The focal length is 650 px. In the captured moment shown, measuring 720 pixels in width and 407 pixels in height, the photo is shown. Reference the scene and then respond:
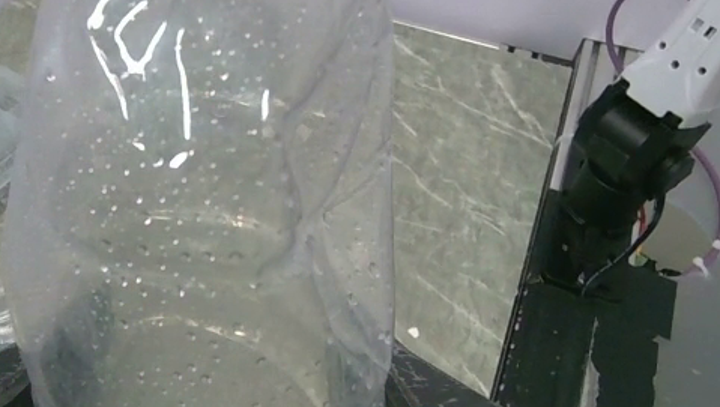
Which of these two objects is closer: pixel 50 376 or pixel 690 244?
pixel 50 376

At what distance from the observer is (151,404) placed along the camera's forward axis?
77mm

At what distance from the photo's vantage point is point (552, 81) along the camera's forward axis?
0.817 meters

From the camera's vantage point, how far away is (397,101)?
76.3cm

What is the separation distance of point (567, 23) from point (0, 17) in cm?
72.1

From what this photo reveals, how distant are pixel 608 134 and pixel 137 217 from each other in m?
0.541

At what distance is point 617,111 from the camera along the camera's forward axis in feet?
1.852

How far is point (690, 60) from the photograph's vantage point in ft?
1.711

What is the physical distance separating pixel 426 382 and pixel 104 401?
0.047m

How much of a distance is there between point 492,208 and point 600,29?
32.8 centimetres

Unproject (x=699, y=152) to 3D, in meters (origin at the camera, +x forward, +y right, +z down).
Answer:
(0.744, 0.347, -0.052)

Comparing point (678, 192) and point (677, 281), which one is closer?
point (677, 281)

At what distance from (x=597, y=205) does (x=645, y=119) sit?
0.317ft

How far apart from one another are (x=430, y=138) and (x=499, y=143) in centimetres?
7.4

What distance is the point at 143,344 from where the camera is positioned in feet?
0.258

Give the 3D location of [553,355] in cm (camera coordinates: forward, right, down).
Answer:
(56.8, 15.8, 12.7)

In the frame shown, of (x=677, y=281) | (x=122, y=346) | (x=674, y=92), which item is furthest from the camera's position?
(x=677, y=281)

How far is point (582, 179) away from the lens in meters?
0.623

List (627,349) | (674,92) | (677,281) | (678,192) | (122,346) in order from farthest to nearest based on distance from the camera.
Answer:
(678,192) → (677,281) → (627,349) → (674,92) → (122,346)

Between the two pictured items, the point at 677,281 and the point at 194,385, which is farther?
the point at 677,281

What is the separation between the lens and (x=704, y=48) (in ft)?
1.687

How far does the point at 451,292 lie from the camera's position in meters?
0.600

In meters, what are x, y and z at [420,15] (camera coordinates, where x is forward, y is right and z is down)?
(0.913, 0.076, -0.252)
